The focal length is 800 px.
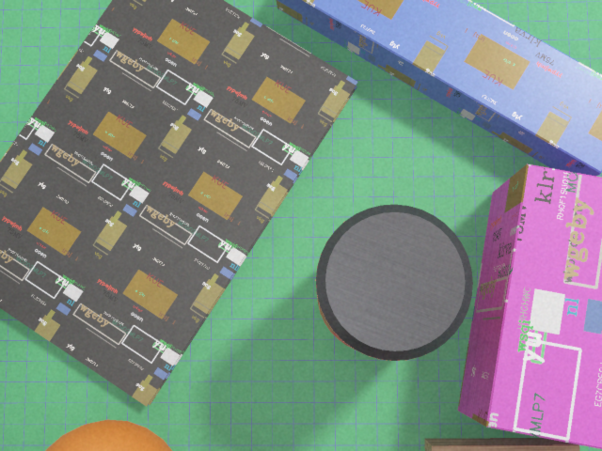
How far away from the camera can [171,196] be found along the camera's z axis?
0.454 metres

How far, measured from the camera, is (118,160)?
458mm

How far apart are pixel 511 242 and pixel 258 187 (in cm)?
14.6

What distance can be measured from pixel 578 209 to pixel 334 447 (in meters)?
0.185

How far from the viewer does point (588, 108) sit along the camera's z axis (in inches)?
16.87

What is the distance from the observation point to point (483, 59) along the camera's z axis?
0.434m

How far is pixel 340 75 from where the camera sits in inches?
18.16

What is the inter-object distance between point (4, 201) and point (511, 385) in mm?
294

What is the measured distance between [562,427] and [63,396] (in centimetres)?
26.7

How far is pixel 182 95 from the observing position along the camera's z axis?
46.2 cm

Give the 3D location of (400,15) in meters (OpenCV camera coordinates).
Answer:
(0.054, -0.115, 0.438)

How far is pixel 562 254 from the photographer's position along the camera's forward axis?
0.375m

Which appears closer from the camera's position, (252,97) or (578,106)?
(578,106)

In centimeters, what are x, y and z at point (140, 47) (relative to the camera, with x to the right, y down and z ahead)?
(-9.4, -10.4, 46.7)

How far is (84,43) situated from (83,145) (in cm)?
6.1

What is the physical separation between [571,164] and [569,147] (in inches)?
0.57

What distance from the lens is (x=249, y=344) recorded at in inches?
17.79

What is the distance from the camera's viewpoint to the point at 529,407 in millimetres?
366

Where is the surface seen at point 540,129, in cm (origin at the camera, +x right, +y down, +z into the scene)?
(12.8, -5.2, 42.8)
